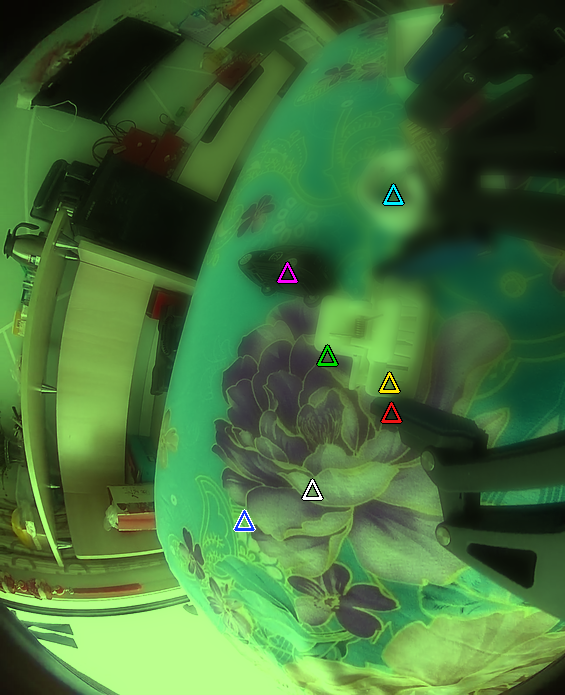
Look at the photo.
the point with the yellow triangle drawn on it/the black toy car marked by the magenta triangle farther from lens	black toy car marked by the magenta triangle
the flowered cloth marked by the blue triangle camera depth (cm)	17
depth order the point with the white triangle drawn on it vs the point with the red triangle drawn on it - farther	point with the white triangle drawn on it
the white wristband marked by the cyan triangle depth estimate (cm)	15
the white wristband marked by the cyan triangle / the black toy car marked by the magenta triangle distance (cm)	9
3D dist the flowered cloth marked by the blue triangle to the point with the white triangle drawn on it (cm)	8
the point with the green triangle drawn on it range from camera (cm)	16
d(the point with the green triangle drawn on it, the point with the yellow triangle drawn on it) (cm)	5
